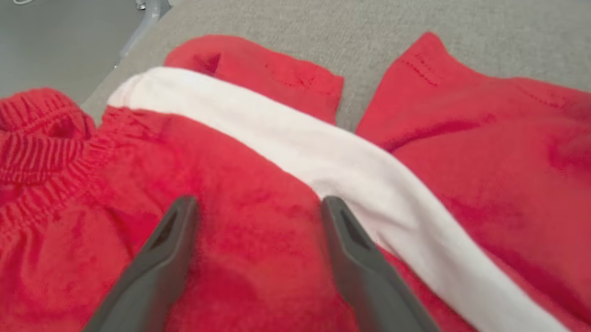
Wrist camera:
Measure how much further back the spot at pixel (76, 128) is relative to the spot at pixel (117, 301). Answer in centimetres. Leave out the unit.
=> 5.7
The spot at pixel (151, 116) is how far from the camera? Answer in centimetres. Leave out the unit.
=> 12.4
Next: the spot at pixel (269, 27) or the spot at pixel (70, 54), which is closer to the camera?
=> spot at pixel (269, 27)
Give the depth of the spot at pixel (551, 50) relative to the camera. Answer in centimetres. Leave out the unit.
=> 15.7
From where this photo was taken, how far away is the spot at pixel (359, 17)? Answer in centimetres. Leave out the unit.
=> 19.1
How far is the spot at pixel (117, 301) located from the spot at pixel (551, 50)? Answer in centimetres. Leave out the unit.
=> 19.9
